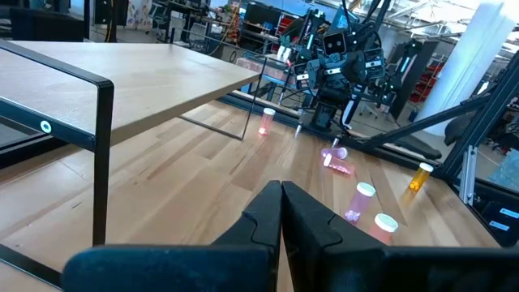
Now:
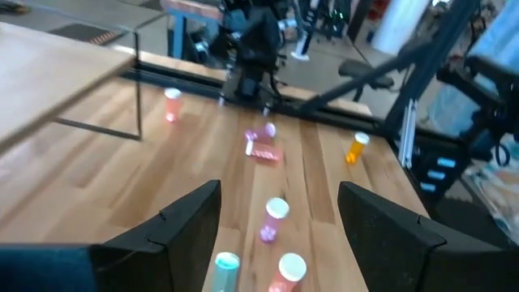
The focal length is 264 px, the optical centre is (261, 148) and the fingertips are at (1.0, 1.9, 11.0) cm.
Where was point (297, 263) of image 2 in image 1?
[390, 220]
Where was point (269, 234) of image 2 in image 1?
[354, 215]
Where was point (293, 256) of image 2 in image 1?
[385, 216]
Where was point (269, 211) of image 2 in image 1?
[360, 189]
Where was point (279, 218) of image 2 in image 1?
[368, 196]
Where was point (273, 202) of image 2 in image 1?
[362, 185]
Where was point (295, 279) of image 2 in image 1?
[390, 230]
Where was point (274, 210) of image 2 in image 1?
[364, 188]
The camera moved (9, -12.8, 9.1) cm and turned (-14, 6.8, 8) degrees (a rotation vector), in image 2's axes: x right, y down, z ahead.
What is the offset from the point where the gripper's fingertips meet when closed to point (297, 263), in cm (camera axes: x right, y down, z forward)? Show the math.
In image 1: (390, 220)
Lens distortion: small
Without the rotation = (390, 220) rotated by (14, -6.8, -8) degrees = (354, 137)
Parallax in y = 137 - 263 = -126 px
Pixels from centre = 137 - 148 = -11 px
Depth = (focal length * move down - pixels from centre * move ahead) / parallax = (264 * (-12.8) - (-11) * 9.1) / (-126) = (-3379.2 - (-100.1)) / (-126) = -3279.1 / (-126) = 26.0 cm
Right of the camera ~ 3.6 cm
Down from the camera ~ 11.5 cm
From the fingertips = (right, down, depth) - fingertips = (3.6, 11.5, 26.0) - (1.0, 1.9, 11.0) = (2.6, 9.6, 15.0) cm
If I closed now, would that point be between the fingertips? no
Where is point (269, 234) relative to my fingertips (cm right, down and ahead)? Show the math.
In image 1: (354, 215)
Lens distortion: small
Without the rotation = (354, 215) rotated by (14, -6.8, -8) degrees = (322, 138)
Parallax in y = 138 - 234 = -96 px
Pixels from centre = 138 - 148 = -10 px
Depth = (focal length * move down - pixels from centre * move ahead) / parallax = (264 * (-12.8) - (-10) * 9.1) / (-96) = (-3379.2 - (-91)) / (-96) = -3288.2 / (-96) = 34.3 cm
Right of the camera = (x - centre x) * depth / focal length = (269 - 261) * 34.3 / 264 = 1.0 cm
Down from the camera = (y - centre y) * depth / focal length = (234 - 148) * 34.3 / 264 = 11.2 cm
From the fingertips = (right, down, depth) - fingertips = (1.0, 11.2, 34.3) - (1.0, 1.9, 11.0) = (0.0, 9.3, 23.3) cm
If I closed now, would that point be between the fingertips? no
